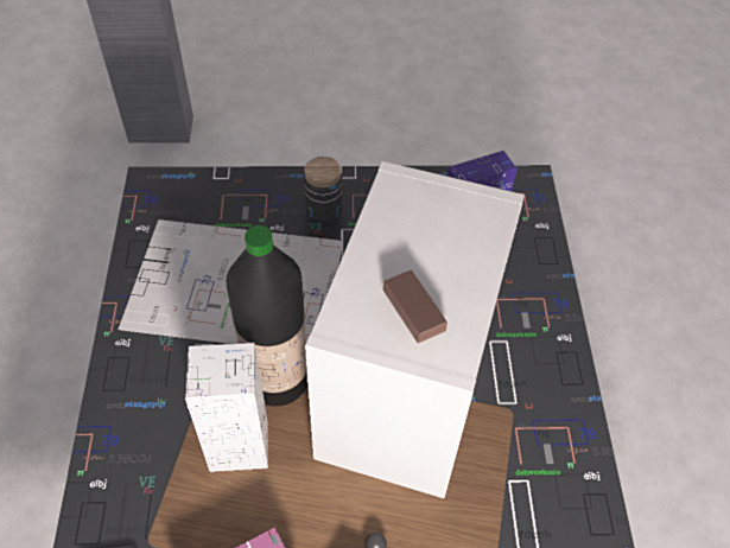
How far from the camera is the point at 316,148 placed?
2316 mm

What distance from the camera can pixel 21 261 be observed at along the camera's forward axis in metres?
2.055

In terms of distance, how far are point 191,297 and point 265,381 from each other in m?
0.231

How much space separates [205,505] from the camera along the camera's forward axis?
1.015m

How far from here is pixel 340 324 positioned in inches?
33.30

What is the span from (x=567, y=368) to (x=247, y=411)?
0.480m

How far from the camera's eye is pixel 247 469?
41.10 inches

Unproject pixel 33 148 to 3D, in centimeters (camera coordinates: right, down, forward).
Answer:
(-93.3, -35.2, 229.2)

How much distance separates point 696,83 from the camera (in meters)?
2.520

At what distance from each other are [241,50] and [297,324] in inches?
70.69

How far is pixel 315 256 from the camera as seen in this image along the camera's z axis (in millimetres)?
1256

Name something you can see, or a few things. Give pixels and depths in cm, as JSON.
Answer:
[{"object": "box", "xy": [228, 406], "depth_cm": 90.3}, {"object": "jar", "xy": [323, 189], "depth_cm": 123.6}, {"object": "block", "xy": [414, 306], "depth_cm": 83.9}]

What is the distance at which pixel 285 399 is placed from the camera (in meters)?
1.088

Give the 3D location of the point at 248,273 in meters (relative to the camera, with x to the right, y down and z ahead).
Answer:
(-0.128, -0.001, 0.897)
